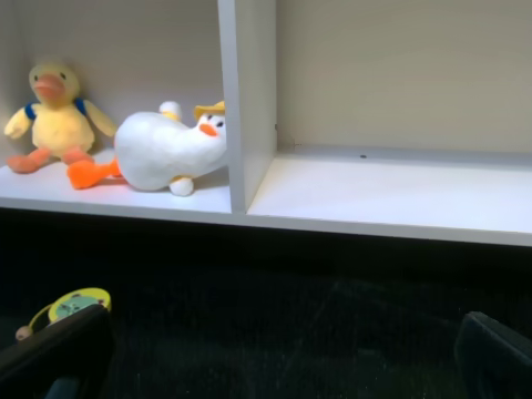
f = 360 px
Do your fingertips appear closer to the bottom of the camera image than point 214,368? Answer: No.
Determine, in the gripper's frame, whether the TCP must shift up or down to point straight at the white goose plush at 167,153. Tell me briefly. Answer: Move down.
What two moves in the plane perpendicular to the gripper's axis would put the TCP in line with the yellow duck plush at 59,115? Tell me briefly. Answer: Move 26.8 cm left and 3.5 cm down.
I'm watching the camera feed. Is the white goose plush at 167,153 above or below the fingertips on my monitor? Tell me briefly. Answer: In the picture, the white goose plush at 167,153 is above the fingertips.
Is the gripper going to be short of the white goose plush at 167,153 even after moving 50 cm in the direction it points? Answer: No
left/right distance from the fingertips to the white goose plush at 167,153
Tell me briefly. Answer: Should be 11.3 cm left.
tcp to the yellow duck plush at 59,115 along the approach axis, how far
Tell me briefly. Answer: Still 33.7 cm.
